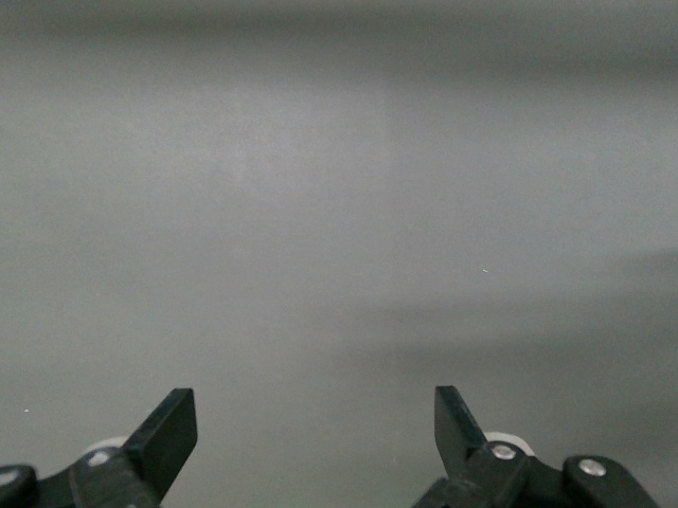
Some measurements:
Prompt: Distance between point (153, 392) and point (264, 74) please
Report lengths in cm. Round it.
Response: 50

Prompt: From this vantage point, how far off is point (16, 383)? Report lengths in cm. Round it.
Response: 62

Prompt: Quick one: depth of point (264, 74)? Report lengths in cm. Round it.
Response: 56

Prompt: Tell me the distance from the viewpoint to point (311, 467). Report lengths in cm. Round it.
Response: 64

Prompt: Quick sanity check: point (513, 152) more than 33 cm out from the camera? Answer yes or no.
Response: Yes.

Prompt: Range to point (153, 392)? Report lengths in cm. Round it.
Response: 62

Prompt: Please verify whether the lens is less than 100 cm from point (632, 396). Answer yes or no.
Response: Yes.

